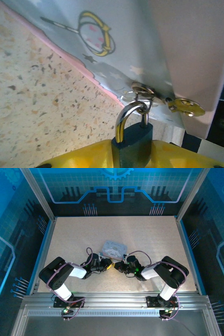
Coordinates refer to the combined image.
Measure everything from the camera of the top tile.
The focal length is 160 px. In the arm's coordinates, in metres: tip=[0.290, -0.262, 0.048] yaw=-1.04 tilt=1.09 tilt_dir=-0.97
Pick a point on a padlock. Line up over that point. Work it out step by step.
Padlock: at (132, 149)
Going straight down, the gripper lands at: (83, 128)
Error right in the picture ≈ -0.008 m, ignoring height (the point only appears right of the landing spot because of the viewpoint)
Error up in the picture ≈ 0.007 m, ignoring height (the point only appears below the landing spot because of the viewpoint)
Picture right, in the arm's axes = (cos(yaw), sin(yaw)) = (cos(-1.04), sin(-1.04)) = (0.506, -0.862)
Picture up, in the arm's axes = (-sin(yaw), cos(yaw)) = (0.862, 0.506)
Move = error right × picture right + error up × picture up = -0.008 × (0.506, -0.862) + 0.007 × (0.862, 0.506) = (0.002, 0.010) m
Target = tip + move = (0.290, -0.262) + (0.002, 0.010) = (0.292, -0.252) m
Length of the move = √(0.002² + 0.010²) = 0.010 m
Lined up to begin with (within 0.02 m)? 0.010 < 0.02, so yes
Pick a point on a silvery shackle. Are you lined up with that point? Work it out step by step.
Silvery shackle: at (123, 118)
Going straight down, the gripper lands at: (83, 128)
Error right in the picture ≈ -0.007 m, ignoring height (the point only appears right of the landing spot because of the viewpoint)
Error up in the picture ≈ 0.023 m
Picture right, in the arm's axes = (cos(yaw), sin(yaw)) = (cos(-1.04), sin(-1.04)) = (0.506, -0.862)
Picture up, in the arm's axes = (-sin(yaw), cos(yaw)) = (0.862, 0.506)
Move = error right × picture right + error up × picture up = -0.007 × (0.506, -0.862) + 0.023 × (0.862, 0.506) = (0.016, 0.018) m
Target = tip + move = (0.290, -0.262) + (0.016, 0.018) = (0.306, -0.244) m
Length of the move = √(0.016² + 0.018²) = 0.024 m
Lined up (within 0.02 m)? 0.024 ≥ 0.02, so no
